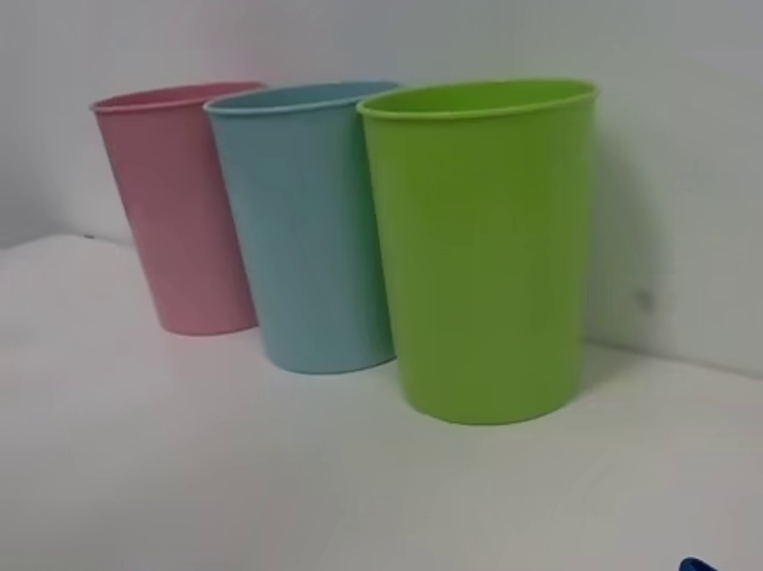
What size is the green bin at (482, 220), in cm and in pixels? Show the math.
Actual size ≈ 26.7 cm
Edge pixels: (476, 83), (499, 423)
Size in the image = √((499 - 476)² + (423 - 83)²) = 341 px
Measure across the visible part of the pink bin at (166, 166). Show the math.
Actual size ≈ 26.5 cm
Edge pixels: (175, 86), (196, 335)
Size in the image = √((196 - 175)² + (335 - 86)²) = 250 px
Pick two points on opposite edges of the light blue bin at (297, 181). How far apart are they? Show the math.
Actual size ≈ 25.9 cm
Edge pixels: (300, 86), (300, 371)
Size in the image = 371 - 86 = 285 px
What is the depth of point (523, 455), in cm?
47.7
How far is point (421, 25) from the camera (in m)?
0.575
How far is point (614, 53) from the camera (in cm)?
49.6
